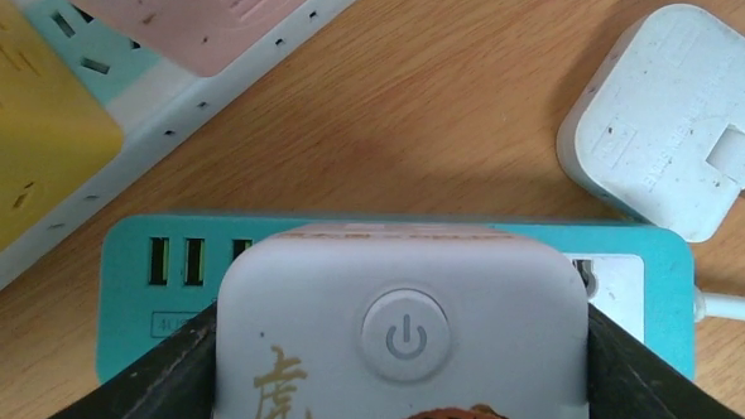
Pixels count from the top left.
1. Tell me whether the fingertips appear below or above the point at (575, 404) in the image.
above
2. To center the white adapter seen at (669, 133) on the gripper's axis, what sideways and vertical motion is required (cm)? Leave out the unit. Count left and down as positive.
-7.5, -1.7
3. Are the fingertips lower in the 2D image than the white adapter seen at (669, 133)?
yes
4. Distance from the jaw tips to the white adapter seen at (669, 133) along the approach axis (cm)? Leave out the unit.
5.7
